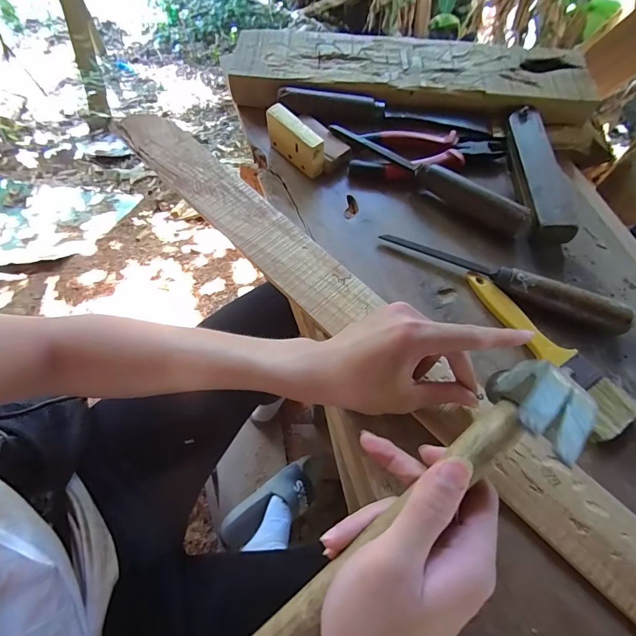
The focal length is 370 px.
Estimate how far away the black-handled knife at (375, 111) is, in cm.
45.1
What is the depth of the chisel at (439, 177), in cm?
41.2
